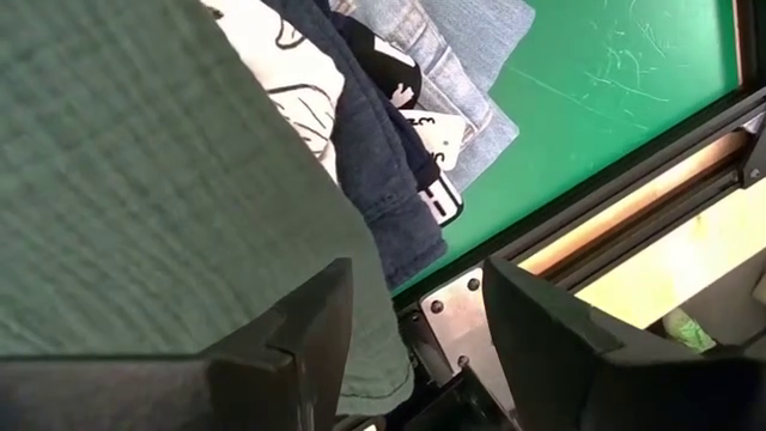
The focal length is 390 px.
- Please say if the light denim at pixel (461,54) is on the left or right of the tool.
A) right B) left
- A)
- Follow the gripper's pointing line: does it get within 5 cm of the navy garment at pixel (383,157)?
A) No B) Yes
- B)
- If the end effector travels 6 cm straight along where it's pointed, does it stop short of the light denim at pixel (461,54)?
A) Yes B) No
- A)
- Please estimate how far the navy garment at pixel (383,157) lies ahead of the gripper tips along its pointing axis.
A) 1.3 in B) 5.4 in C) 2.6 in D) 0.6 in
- C)
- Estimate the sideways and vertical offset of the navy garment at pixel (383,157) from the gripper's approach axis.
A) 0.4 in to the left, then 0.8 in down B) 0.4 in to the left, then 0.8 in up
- B)
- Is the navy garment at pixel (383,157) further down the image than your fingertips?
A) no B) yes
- A)
